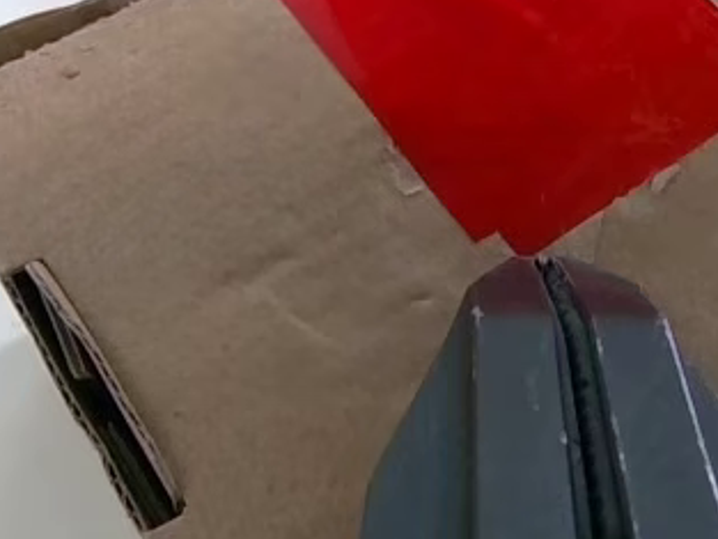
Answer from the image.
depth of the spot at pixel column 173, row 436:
9.9 cm
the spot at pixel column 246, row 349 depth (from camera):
10.3 cm
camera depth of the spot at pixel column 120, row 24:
12.6 cm
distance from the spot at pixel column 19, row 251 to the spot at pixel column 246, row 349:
3.1 cm
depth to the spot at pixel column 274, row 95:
11.8 cm
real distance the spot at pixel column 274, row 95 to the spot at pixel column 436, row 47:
2.3 cm
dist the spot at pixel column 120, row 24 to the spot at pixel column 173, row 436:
5.9 cm
